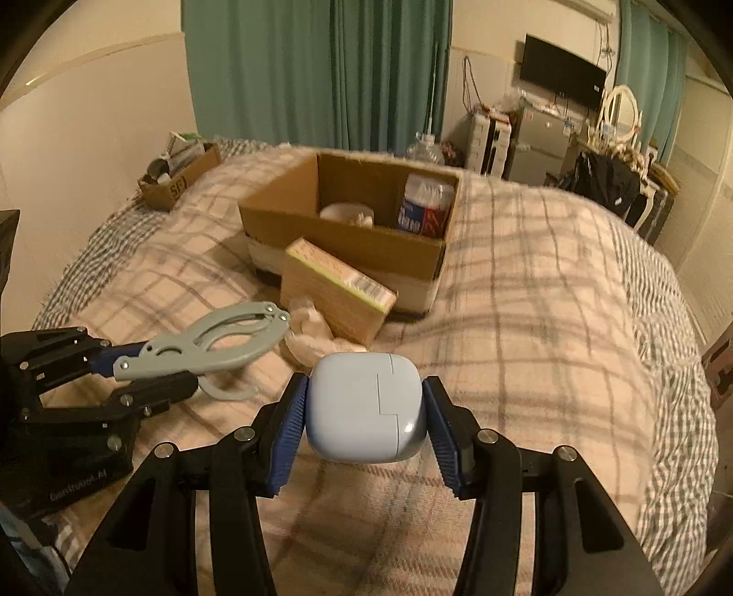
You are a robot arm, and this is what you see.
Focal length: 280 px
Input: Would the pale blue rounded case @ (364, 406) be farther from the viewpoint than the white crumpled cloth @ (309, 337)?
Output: No.
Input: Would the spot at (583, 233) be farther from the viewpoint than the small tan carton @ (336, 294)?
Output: Yes.
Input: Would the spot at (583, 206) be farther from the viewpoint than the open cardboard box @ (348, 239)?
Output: Yes.
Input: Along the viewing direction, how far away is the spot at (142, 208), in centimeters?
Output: It's 55.1 centimeters away.
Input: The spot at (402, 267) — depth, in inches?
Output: It's roughly 9.9 inches from the lens.
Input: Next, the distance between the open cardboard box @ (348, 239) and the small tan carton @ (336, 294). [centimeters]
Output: ~5.1 centimeters
